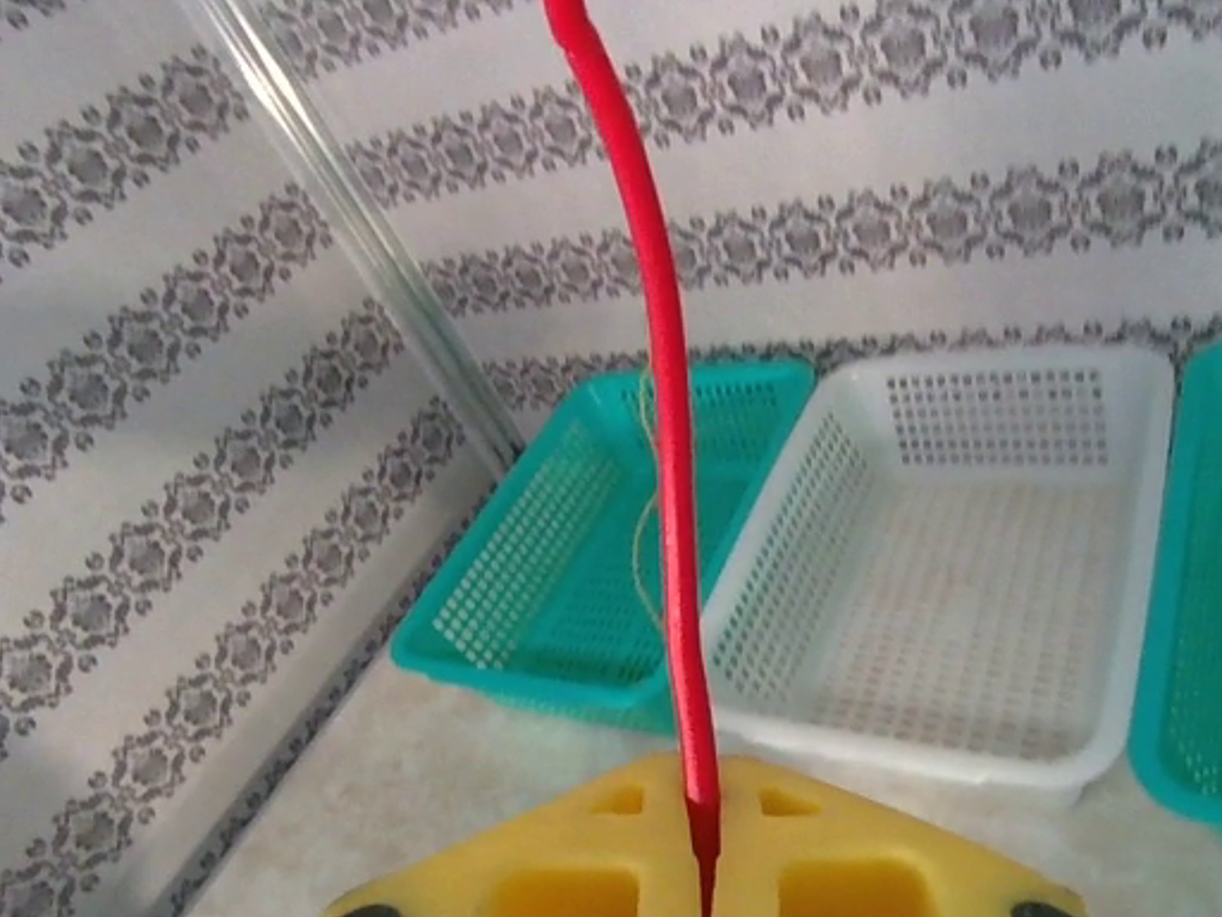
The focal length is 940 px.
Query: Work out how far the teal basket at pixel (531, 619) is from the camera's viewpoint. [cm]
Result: 83.1
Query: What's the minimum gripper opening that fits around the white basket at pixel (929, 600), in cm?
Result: 26.6
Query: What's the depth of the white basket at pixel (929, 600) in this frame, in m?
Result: 0.689
